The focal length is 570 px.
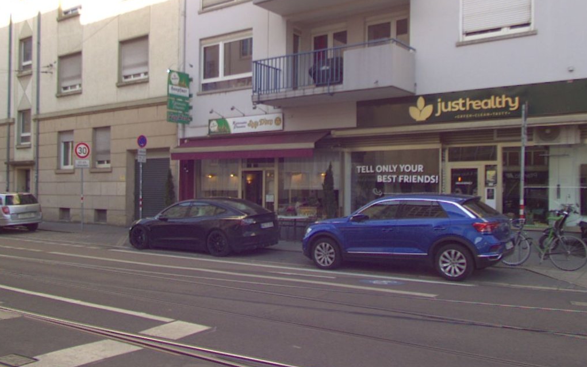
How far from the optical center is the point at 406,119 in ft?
50.7

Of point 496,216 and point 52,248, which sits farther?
point 52,248

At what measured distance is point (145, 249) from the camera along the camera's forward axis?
1552cm

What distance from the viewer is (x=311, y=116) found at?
17.0m

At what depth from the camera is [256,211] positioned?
47.0ft

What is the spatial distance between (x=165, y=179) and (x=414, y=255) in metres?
12.3

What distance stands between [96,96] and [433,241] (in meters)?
16.5

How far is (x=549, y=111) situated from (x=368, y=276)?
615 centimetres

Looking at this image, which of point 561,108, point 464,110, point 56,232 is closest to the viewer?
point 561,108

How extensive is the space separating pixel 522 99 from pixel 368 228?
5.30 meters

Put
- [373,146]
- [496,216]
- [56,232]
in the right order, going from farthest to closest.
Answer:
[56,232] > [373,146] > [496,216]

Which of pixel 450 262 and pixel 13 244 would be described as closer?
pixel 450 262

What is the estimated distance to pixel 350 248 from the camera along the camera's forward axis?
458 inches

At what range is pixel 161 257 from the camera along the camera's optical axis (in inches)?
534

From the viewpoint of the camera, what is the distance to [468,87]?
574 inches

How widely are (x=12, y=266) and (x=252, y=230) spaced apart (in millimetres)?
5496

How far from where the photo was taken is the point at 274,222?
14364mm

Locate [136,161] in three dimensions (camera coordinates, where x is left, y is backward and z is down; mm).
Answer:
(5090, -18134, -683)

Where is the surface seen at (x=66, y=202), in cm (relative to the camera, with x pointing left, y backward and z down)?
(971, -2365, 78)

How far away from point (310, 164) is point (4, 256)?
9.16 m

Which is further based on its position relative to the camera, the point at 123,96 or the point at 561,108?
the point at 123,96

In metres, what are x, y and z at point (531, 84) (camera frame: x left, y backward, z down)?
(-5.40, -13.77, -2.21)

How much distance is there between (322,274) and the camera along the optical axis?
35.6ft
